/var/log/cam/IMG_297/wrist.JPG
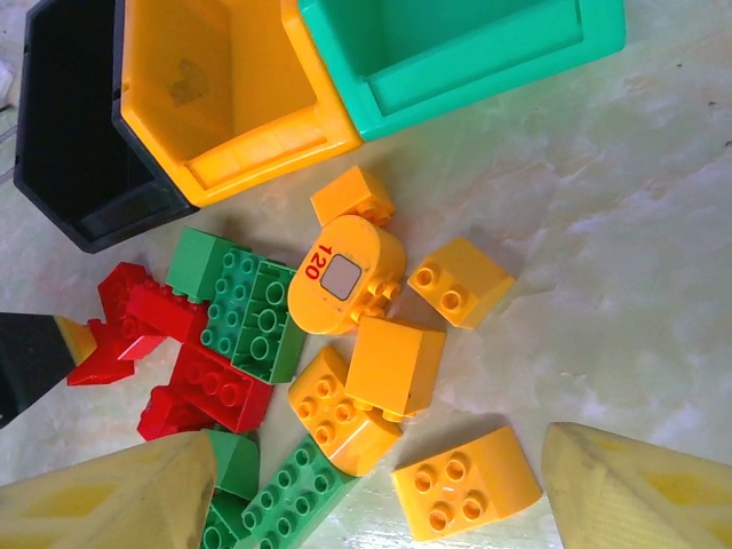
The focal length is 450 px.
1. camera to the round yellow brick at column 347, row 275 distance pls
around 8.6 inches
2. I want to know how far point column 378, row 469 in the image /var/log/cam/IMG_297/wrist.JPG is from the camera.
around 9.0 inches
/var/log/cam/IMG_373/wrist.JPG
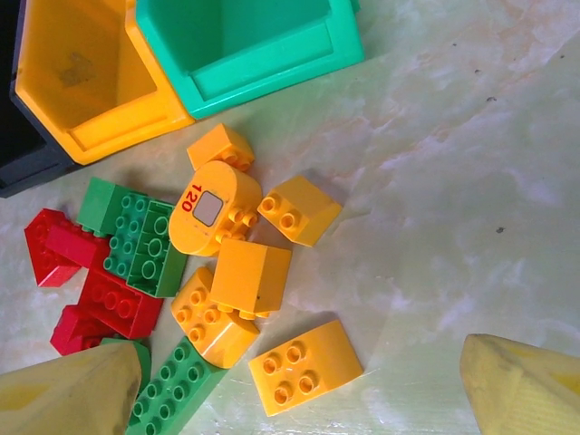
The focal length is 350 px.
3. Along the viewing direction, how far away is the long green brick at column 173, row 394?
around 8.5 inches
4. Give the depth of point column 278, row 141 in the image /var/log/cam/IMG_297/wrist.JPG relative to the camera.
around 9.4 inches
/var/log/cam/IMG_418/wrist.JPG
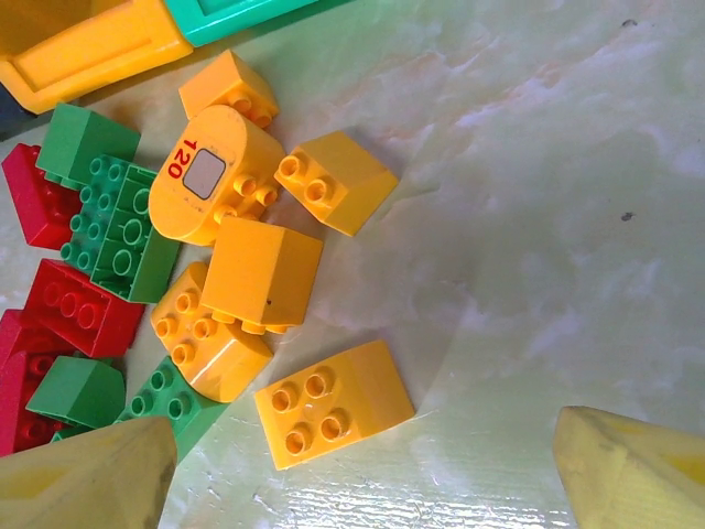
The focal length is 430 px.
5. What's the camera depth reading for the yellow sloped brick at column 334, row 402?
around 6.2 inches
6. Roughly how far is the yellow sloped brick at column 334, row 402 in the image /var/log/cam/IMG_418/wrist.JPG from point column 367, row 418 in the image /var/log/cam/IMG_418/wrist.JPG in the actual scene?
around 0.5 inches
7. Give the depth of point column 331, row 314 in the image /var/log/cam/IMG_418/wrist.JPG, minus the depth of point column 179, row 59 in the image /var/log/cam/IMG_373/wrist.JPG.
-1.5 inches
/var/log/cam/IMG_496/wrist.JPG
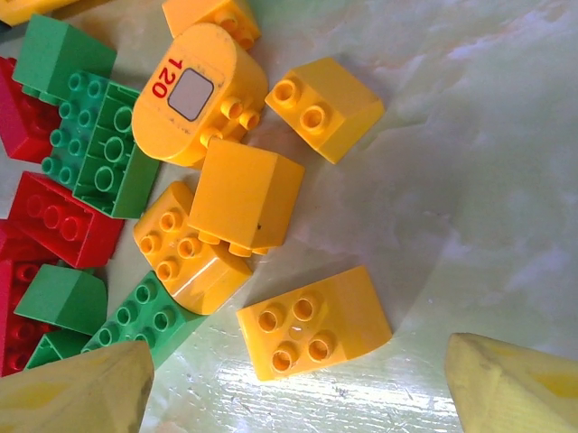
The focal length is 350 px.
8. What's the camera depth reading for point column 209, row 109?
around 5.7 inches
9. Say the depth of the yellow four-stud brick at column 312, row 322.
around 5.4 inches
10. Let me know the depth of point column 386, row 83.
around 5.9 inches
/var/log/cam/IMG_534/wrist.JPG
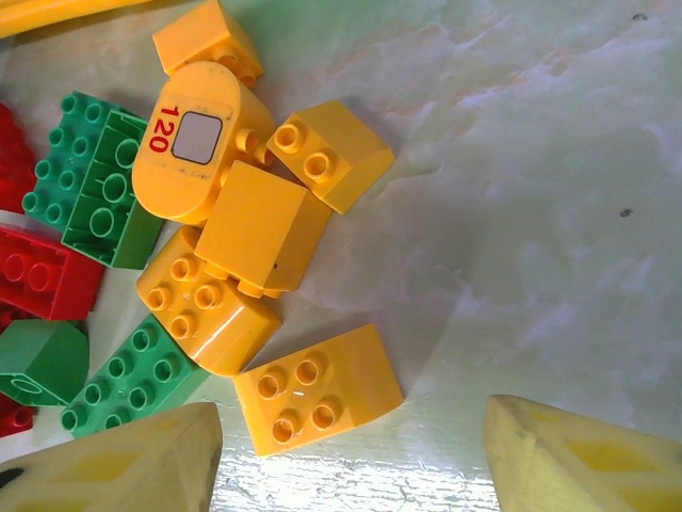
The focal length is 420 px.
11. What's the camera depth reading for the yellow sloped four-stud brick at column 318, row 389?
around 5.8 inches
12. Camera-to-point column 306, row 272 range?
around 6.8 inches
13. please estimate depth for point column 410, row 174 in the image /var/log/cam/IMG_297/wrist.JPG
around 9.7 inches
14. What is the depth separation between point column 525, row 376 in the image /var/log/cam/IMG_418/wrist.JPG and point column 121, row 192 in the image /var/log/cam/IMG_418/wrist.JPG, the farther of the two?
around 2.6 inches
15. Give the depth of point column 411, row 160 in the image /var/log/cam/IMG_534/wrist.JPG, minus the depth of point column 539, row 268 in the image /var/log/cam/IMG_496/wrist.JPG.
1.5 inches
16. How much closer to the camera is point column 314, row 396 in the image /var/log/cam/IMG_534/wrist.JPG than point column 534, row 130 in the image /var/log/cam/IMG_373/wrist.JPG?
1.2 inches
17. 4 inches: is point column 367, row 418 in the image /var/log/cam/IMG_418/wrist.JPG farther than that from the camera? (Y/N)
Y
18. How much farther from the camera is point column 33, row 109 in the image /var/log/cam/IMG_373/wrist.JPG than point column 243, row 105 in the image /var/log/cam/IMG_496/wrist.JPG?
4.2 inches
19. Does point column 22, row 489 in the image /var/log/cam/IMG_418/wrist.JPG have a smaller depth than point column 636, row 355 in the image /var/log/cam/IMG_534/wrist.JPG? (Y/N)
Y
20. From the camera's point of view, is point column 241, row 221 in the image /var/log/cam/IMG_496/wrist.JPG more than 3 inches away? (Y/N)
Y
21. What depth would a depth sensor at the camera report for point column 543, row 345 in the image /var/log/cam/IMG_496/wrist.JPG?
around 4.9 inches
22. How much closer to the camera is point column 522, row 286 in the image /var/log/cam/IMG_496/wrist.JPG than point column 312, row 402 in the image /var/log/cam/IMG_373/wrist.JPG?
2.9 inches
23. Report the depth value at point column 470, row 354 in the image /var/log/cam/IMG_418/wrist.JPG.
around 6.3 inches
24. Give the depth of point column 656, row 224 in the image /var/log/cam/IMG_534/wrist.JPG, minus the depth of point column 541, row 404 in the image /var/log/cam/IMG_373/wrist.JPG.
3.0 inches
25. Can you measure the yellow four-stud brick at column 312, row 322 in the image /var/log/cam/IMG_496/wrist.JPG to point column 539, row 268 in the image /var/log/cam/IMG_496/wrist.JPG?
around 3.4 inches
